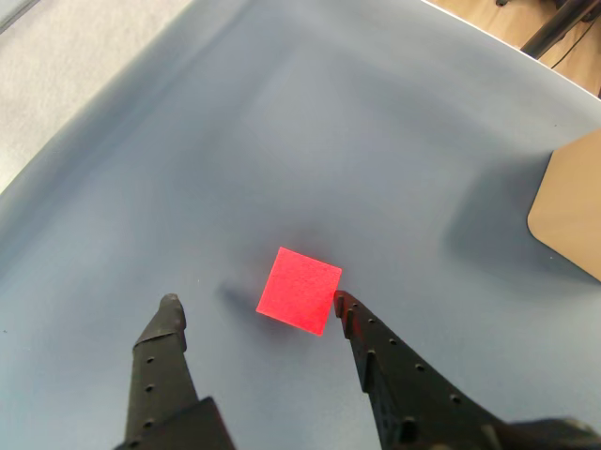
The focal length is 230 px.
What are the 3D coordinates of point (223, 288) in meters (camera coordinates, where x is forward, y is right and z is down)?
(0.147, -0.045, 0.040)

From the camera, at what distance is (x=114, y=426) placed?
0.438 feet

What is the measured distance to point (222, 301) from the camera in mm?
146

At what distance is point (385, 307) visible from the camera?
0.499 feet

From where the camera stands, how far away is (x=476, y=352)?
0.153 m

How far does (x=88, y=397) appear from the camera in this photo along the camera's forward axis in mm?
133

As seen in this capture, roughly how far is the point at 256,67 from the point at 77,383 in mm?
229

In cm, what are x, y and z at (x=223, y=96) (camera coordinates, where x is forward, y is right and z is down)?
(16.0, -4.9, -9.0)

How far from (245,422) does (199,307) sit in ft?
0.239

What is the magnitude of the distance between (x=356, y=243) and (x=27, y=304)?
0.202 metres

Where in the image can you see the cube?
(300,291)

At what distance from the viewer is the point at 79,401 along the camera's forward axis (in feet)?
0.432

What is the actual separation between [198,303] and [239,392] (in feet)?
0.194

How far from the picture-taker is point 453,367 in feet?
0.495

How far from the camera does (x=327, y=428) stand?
5.62 inches
